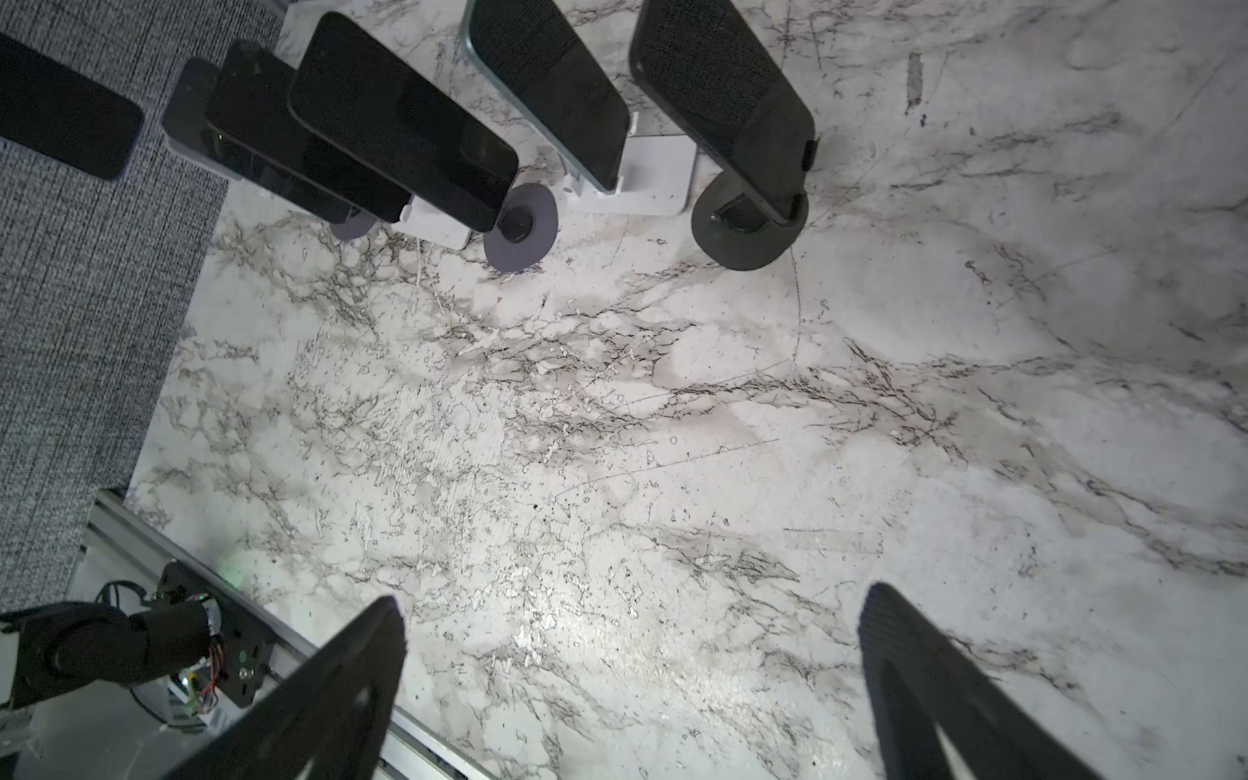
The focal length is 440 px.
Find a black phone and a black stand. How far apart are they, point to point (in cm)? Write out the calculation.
Black phone: pixel (361, 99), depth: about 29.3 cm
Black stand: pixel (738, 236), depth: about 33.9 cm
Difference in the image plane: about 27.7 cm
Depth difference = 33.9 - 29.3 = 4.6 cm
Total distance = sqrt(difference in the image plane^2 + depth difference^2) = sqrt(27.7^2 + 4.6^2) = 28.1 cm
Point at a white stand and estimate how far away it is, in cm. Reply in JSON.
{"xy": [422, 223], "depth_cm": 46.0}
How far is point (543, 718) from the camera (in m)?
0.334
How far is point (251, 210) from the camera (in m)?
0.588
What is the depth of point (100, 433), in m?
0.606
